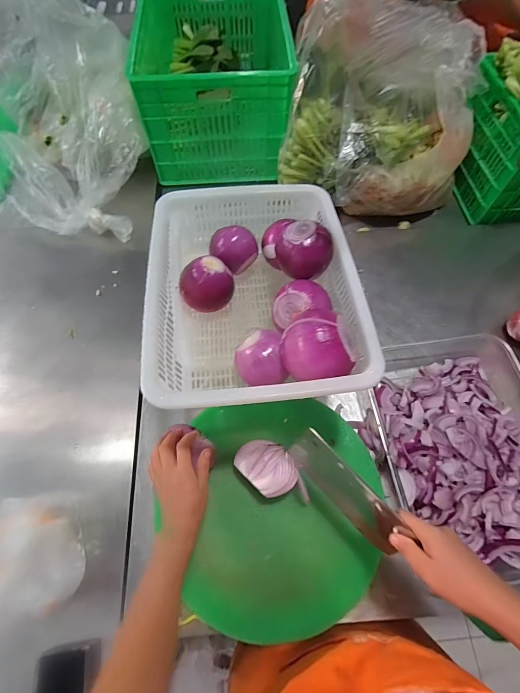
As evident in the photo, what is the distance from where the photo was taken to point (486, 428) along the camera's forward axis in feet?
1.889

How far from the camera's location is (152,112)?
31.80 inches

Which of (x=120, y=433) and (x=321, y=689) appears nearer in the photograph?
(x=321, y=689)

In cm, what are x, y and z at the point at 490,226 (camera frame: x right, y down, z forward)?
(60.1, -31.4, 88.3)

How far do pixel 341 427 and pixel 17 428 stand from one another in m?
0.651

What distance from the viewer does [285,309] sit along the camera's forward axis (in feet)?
1.712

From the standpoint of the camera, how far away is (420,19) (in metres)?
0.751

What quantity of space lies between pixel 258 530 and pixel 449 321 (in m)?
0.601

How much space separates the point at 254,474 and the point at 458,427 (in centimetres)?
35.0

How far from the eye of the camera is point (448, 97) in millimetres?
810

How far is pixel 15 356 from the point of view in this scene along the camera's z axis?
735mm

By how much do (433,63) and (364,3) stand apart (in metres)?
0.203

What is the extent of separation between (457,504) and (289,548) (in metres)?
0.280

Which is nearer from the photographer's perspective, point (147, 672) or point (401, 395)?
point (147, 672)

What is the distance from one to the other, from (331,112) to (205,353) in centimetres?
68.6

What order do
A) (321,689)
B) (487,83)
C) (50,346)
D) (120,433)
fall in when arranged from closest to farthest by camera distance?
(321,689)
(120,433)
(50,346)
(487,83)

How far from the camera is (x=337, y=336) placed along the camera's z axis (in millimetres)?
420

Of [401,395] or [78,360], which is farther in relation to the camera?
[78,360]

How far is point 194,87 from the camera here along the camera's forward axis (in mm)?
785

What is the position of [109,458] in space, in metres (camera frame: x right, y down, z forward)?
(-0.288, 0.215, 0.648)

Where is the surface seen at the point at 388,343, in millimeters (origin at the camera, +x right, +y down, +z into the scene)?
(283, -6, 747)

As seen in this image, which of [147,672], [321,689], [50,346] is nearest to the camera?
[321,689]

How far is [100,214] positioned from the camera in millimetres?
840
